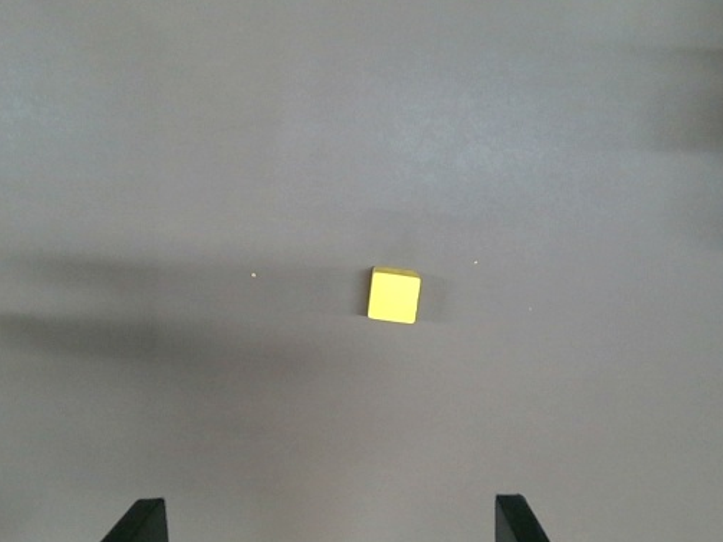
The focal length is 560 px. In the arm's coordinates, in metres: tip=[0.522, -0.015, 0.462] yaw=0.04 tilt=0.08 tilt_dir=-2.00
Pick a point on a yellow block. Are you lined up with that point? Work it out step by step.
Yellow block: at (395, 288)
Spot straight below the gripper: (369, 281)
Offset right in the image ~ 0.028 m
Offset up in the image ~ -0.001 m
Image right, in the arm's axes = (cos(yaw), sin(yaw)) = (cos(0.04), sin(0.04)) = (0.999, 0.040)
Image up, in the arm's axes = (-sin(yaw), cos(yaw)) = (-0.040, 0.999)
Move = offset right * image right + offset up * image up = 0.028 * (0.999, 0.040) + (-0.001) * (-0.040, 0.999) = (0.028, 0.000) m
Goal = tip + move = (0.522, -0.015) + (0.028, 0.000) = (0.550, -0.015) m
Distance to move = sqrt(0.028**2 + 0.000**2) = 0.028 m
Lined up (within 0.02 m)? 0.028 >= 0.02, so no
